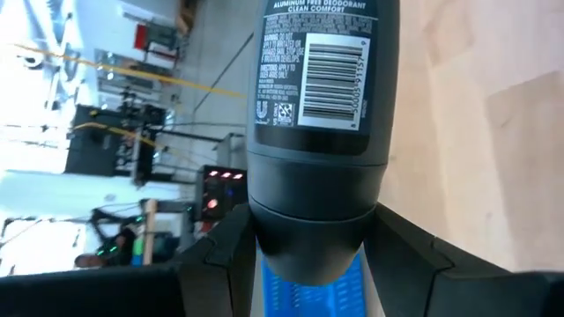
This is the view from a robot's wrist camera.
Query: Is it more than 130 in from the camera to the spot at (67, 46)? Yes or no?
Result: Yes
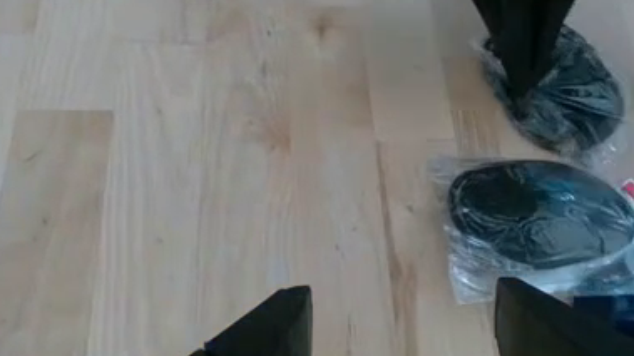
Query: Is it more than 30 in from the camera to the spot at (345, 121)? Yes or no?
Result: No
